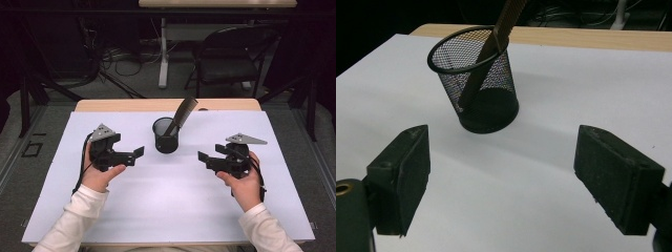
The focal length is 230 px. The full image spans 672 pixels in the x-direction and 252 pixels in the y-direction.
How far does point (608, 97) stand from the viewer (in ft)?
0.94

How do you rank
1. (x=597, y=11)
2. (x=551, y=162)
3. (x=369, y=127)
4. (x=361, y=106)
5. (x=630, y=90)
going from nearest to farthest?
(x=551, y=162) → (x=630, y=90) → (x=369, y=127) → (x=361, y=106) → (x=597, y=11)

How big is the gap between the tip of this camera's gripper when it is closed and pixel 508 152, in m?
0.15

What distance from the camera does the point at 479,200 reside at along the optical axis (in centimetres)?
22.7

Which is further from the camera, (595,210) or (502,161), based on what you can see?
(502,161)

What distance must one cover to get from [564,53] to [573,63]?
33mm

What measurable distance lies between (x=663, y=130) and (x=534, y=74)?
17.4 cm

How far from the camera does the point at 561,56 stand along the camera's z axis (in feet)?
1.19

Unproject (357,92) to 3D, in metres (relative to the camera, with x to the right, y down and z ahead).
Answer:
(-0.282, -0.066, 0.414)

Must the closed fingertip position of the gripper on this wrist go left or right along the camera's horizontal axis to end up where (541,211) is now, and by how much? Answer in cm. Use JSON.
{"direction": "right", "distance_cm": 3.5}

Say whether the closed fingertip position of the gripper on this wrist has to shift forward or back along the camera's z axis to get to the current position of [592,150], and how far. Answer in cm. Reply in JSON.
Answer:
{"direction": "back", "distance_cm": 2.4}

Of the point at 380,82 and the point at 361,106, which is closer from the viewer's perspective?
the point at 361,106

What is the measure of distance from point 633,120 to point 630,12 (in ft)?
5.72

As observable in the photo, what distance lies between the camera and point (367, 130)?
0.33 m

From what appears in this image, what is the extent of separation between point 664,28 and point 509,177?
40.63 inches

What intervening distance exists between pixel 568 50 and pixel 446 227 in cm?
30.9

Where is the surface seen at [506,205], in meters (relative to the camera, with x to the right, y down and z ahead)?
(0.002, 0.076, 0.220)

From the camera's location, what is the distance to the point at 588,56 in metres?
0.35

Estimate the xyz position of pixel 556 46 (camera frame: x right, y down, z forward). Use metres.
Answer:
(0.084, -0.130, 0.383)

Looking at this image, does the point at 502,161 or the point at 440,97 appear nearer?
the point at 502,161

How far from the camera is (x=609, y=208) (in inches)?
3.13

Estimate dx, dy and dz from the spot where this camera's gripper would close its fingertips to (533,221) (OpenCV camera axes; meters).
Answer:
(0.027, 0.079, 0.093)

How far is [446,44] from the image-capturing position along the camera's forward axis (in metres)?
0.27

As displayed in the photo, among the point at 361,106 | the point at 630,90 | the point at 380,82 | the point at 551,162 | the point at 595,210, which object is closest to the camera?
the point at 595,210

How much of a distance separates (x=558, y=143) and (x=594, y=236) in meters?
0.10

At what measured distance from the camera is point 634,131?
24.9 centimetres

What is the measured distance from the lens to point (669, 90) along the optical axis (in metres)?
0.28
